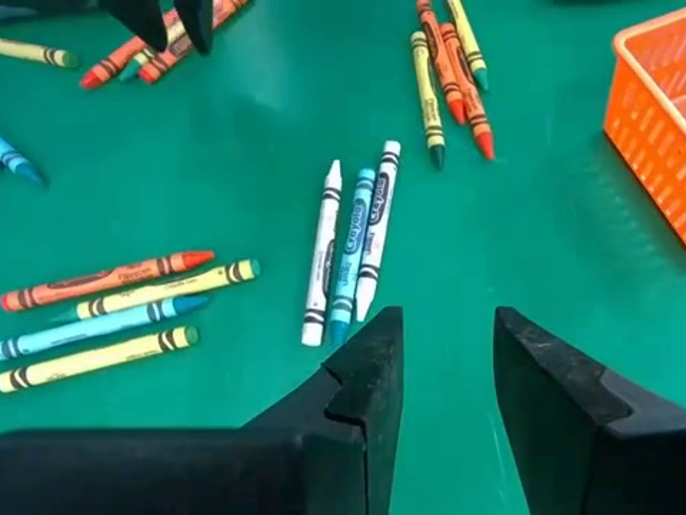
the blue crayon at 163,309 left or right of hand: left
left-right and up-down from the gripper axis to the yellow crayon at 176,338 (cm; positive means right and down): (-11.2, +4.8)
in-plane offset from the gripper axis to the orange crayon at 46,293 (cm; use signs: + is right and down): (-17.4, +3.3)
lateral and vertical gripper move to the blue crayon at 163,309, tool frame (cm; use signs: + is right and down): (-12.1, +3.9)
